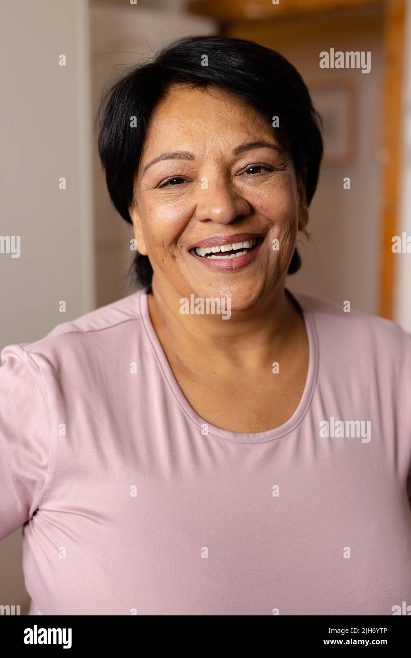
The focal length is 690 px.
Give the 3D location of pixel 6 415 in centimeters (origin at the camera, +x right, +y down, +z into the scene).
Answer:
(-31, 14, 108)

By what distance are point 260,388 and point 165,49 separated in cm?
64

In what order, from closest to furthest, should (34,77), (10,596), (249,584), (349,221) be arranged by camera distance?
1. (249,584)
2. (10,596)
3. (34,77)
4. (349,221)

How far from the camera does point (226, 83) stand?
45.5 inches

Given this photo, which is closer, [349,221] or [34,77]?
[34,77]

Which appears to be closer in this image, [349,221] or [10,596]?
[10,596]

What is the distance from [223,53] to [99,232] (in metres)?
2.00

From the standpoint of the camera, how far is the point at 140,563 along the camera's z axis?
3.53 ft

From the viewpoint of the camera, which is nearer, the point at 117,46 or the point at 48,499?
the point at 48,499

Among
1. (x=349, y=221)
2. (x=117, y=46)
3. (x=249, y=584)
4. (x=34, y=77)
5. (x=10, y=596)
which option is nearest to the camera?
(x=249, y=584)

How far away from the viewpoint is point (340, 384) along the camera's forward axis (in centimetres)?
131

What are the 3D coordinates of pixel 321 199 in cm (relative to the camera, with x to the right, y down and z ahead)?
(76, -85, 453)

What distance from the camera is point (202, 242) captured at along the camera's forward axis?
115 cm

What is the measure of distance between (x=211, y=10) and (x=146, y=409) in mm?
3402

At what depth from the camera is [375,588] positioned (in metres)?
1.16

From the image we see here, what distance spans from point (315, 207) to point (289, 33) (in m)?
1.13

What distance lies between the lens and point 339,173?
14.6 feet

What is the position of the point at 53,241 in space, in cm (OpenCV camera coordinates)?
(-49, -28, 223)

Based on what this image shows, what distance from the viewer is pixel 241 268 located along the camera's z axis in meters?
1.16

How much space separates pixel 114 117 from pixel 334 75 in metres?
3.44

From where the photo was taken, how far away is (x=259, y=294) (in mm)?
1171

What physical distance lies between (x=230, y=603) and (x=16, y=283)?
116cm
